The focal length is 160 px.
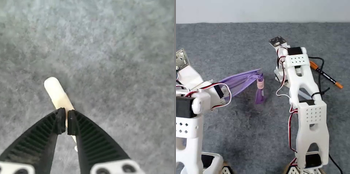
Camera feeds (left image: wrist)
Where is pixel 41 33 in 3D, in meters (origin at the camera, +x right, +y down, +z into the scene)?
(-0.031, -0.036, 0.109)

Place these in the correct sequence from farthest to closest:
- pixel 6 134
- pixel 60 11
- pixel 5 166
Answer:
1. pixel 6 134
2. pixel 60 11
3. pixel 5 166

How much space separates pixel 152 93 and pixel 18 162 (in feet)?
0.34

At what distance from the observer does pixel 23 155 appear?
0.08 metres

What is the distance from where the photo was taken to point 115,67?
120 mm

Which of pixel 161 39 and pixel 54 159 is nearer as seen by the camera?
pixel 161 39

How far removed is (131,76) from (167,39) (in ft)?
0.11

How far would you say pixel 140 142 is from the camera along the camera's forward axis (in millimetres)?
143

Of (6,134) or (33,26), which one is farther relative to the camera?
(6,134)

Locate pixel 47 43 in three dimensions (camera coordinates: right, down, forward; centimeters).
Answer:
(-2.7, -3.0, 11.1)

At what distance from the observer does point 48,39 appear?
0.11m

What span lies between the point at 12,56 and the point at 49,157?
2.81 inches

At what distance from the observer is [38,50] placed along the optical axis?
112 millimetres

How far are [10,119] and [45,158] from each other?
0.06 m

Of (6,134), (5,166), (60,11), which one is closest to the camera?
(5,166)

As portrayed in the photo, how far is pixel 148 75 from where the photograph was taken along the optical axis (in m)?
0.12

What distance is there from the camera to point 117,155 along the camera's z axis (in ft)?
0.28

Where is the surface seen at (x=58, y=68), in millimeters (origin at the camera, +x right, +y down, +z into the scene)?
(-21, -13, 117)

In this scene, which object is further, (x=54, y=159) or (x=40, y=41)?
(x=54, y=159)

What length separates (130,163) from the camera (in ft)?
0.25

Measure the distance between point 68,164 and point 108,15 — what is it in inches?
4.98

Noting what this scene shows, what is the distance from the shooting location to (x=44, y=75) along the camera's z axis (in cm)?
11.8

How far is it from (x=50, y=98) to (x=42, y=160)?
0.05m
